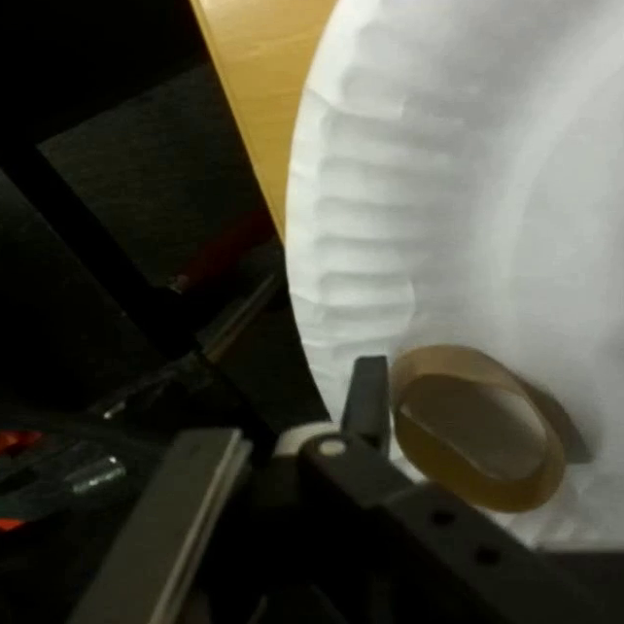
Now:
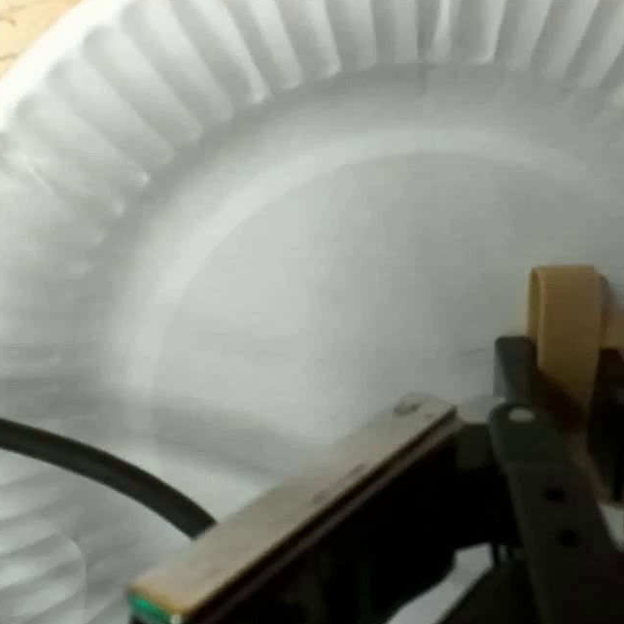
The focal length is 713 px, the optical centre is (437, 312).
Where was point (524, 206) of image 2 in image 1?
out of view
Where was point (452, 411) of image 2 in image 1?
moved
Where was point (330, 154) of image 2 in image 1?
out of view
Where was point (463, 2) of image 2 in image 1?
out of view
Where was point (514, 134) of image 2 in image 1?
out of view
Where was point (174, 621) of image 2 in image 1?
on the gripper
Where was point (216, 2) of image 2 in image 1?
out of view
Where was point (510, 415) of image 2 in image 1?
on the gripper
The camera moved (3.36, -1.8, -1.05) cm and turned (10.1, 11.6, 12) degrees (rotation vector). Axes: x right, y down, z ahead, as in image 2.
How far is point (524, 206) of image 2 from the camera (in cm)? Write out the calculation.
Same point in image 1: out of view, so can't triangulate
Depth by eye: about 15.7 cm
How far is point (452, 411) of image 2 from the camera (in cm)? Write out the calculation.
Same point in image 1: it moved, so can't triangulate
Depth by eye: about 12.5 cm
